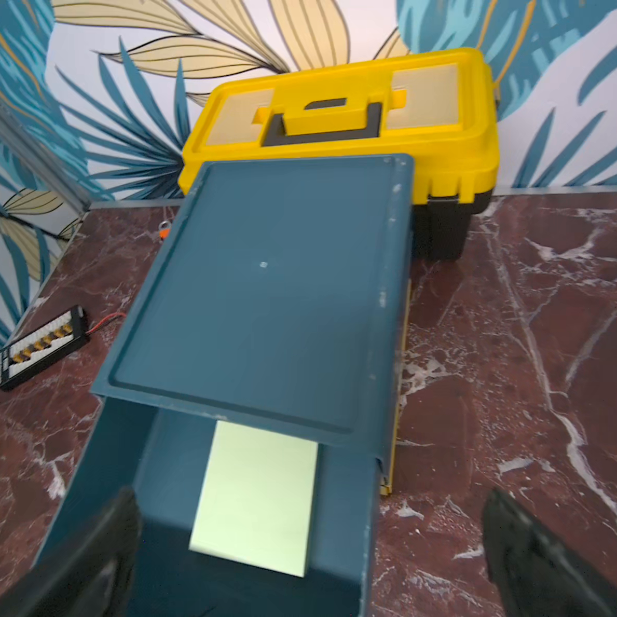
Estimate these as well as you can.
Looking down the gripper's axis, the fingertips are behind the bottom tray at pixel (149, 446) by 134 mm.
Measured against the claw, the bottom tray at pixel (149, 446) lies left.
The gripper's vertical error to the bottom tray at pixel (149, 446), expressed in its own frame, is 124 mm down.
